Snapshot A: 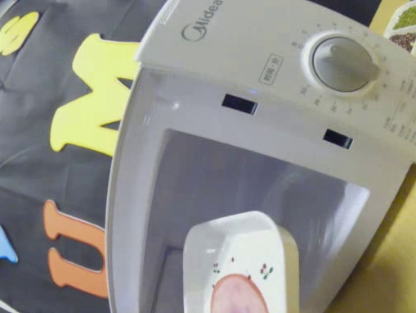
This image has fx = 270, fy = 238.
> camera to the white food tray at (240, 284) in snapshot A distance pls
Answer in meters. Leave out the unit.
0.18
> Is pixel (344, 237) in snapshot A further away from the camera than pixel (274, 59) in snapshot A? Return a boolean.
True
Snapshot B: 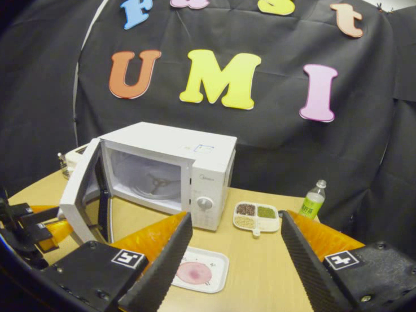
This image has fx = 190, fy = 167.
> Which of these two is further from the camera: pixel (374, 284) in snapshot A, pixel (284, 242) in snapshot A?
pixel (374, 284) in snapshot A
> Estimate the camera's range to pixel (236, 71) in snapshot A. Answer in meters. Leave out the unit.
0.14
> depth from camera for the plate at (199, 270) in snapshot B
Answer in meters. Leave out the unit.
0.36
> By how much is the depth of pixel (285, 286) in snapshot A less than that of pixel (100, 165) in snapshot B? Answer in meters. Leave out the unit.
0.41
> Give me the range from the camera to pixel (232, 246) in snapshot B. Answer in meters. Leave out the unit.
0.46
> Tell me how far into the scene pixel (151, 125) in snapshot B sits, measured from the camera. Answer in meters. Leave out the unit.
0.72
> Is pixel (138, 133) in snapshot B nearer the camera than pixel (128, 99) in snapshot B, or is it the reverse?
pixel (138, 133) in snapshot B
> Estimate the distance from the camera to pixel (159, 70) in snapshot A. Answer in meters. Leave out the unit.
0.15
